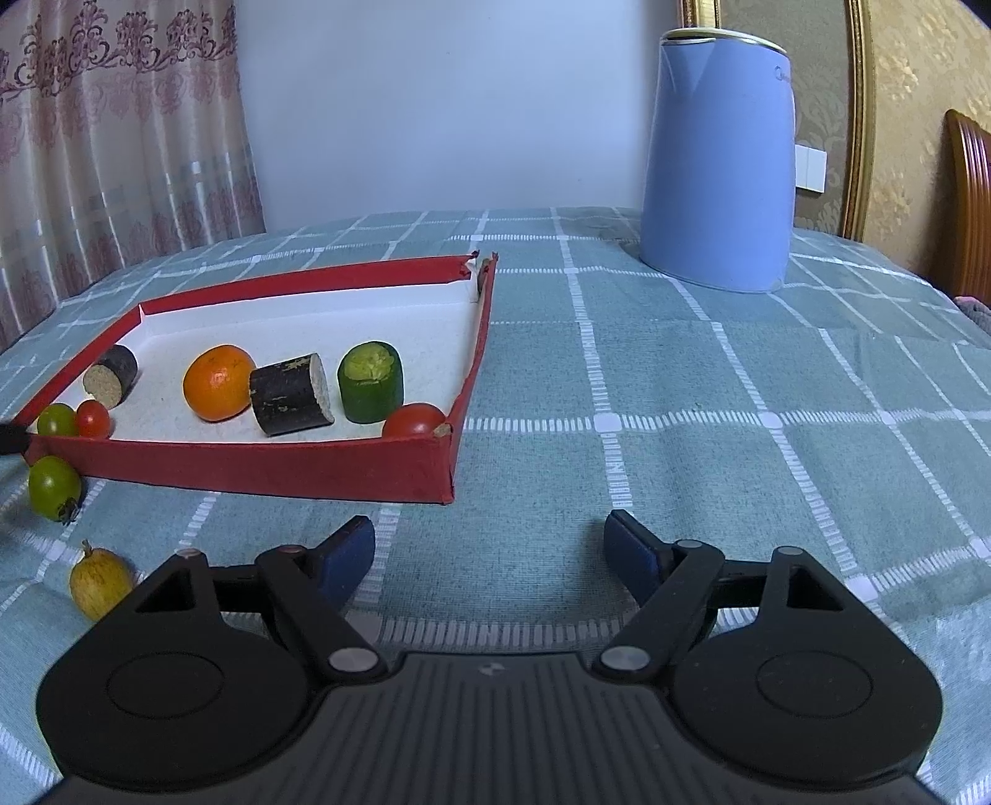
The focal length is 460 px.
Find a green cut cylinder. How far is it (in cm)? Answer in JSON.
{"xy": [371, 382], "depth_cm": 20.1}
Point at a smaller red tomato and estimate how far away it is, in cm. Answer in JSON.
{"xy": [93, 418], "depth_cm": 20.3}
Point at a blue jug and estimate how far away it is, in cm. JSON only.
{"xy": [718, 166], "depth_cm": 29.6}
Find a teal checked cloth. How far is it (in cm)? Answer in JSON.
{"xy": [681, 403], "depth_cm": 21.9}
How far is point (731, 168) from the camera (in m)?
0.292
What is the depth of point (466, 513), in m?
0.173
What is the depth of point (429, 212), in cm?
60.9
